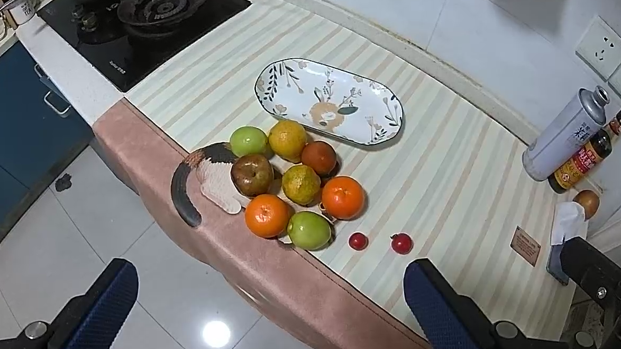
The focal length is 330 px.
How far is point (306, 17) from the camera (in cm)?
73.1
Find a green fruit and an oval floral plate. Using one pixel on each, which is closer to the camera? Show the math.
Green fruit: pixel (247, 139), depth ≈ 49.9 cm
Oval floral plate: pixel (339, 103), depth ≈ 58.8 cm
Comparison: 49.9 < 58.8
Answer: green fruit
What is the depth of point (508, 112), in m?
0.542
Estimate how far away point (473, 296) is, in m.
0.412
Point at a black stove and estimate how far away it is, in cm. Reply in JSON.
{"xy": [124, 53], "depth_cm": 68.3}
